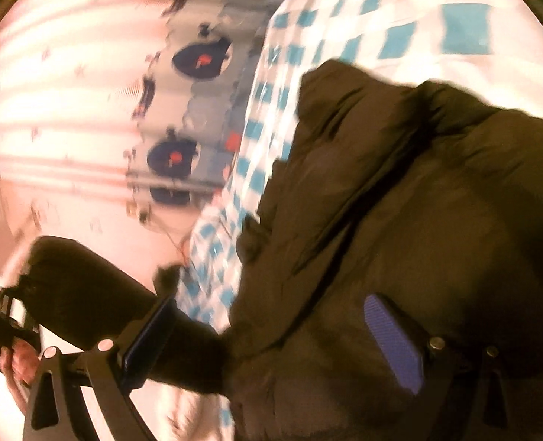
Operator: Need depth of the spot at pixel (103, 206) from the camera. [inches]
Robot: approximately 43.0 inches
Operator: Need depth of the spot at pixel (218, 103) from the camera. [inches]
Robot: approximately 32.7 inches
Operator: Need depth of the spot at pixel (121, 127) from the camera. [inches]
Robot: approximately 31.0 inches
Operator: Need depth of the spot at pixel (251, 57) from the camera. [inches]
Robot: approximately 30.2 inches
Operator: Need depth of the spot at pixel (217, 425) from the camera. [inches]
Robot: approximately 16.4 inches
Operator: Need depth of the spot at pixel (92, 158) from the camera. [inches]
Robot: approximately 31.7 inches
